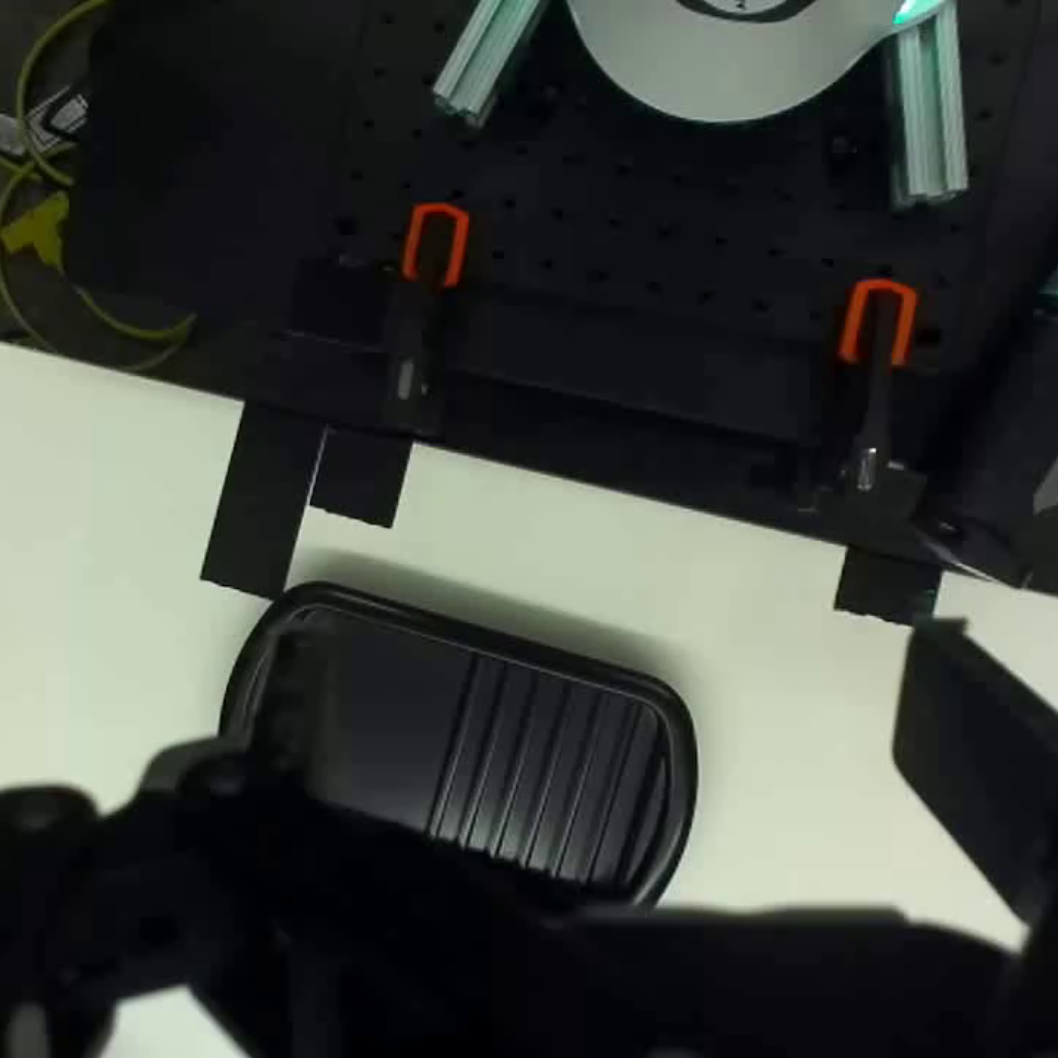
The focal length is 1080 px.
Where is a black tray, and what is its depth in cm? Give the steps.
Position in the image: (551, 764)
Edges: (240, 649), (692, 809)
Span in pixels = sqrt((692 - 240)**2 + (809 - 649)**2) = 479 px
Physical span ~ 26.0 cm
Distance = focal length * physical span / span in pixels = 1080 * 26.0 / 479 = 58.6 cm
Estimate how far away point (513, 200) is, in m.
0.55
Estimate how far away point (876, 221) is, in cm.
51.9
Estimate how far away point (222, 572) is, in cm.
62.9
